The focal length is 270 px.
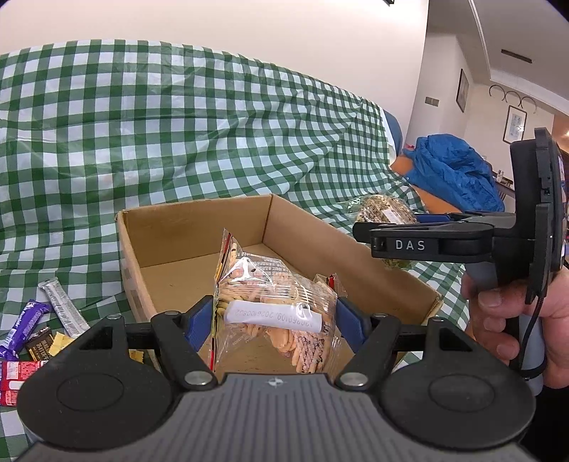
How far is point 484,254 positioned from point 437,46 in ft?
11.02

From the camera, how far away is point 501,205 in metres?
1.05

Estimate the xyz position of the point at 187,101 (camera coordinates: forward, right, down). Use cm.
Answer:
(55.7, -21.7, -33.1)

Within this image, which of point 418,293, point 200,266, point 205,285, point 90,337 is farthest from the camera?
point 200,266

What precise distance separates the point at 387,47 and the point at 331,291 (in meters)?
1.70

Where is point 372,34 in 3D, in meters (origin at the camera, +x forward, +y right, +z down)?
(1.062, 0.521, -1.112)

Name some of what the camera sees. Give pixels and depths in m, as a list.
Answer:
- open brown cardboard box [171,227]: 0.382 m

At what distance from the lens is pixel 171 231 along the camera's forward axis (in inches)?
15.18

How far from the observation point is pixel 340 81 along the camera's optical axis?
1.03 m

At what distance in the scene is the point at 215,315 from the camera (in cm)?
12.8

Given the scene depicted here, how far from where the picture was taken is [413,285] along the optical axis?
30.5cm

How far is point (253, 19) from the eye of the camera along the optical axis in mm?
641

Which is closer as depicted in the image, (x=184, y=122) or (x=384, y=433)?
(x=384, y=433)

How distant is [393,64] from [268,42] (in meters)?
1.05

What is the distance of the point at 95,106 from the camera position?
0.41m

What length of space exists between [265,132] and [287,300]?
682mm

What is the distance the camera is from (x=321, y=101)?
34.24 inches

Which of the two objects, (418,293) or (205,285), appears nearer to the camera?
(418,293)
